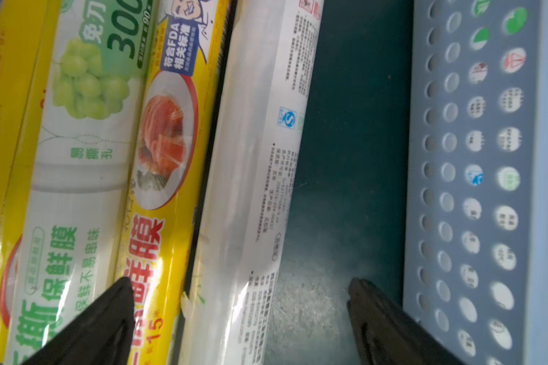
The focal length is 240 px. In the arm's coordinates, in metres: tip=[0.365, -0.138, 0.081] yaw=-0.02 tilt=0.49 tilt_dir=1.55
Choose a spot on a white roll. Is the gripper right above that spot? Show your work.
White roll: at (227, 304)
Spot straight below the gripper: (244, 268)
Error right in the picture ≈ -0.009 m
Error up in the picture ≈ -0.017 m
Picture right, in the arm's axes = (cos(yaw), sin(yaw)) = (cos(-0.02), sin(-0.02)) = (1.000, -0.020)
Picture up, in the arm's axes = (-sin(yaw), cos(yaw)) = (0.020, 1.000)
Move = error right × picture right + error up × picture up = -0.009 × (1.000, -0.020) + (-0.017) × (0.020, 1.000) = (-0.009, -0.017) m
Target = tip + move = (0.365, -0.138) + (-0.009, -0.017) = (0.356, -0.155) m
Length of the move = √((-0.009)² + (-0.017)²) = 0.019 m
Lined up (within 0.02 m)? 0.019 < 0.02, so yes
